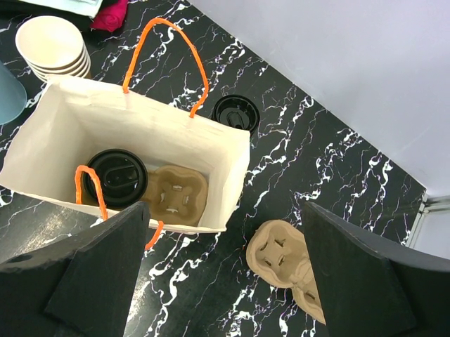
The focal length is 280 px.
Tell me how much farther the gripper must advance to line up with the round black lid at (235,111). 0.357 m
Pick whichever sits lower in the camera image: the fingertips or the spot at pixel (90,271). the spot at pixel (90,271)
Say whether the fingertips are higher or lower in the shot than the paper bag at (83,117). lower
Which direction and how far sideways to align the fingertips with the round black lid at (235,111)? right by 0.018 m
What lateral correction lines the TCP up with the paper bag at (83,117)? left by 0.174 m
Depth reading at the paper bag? 0.334 m
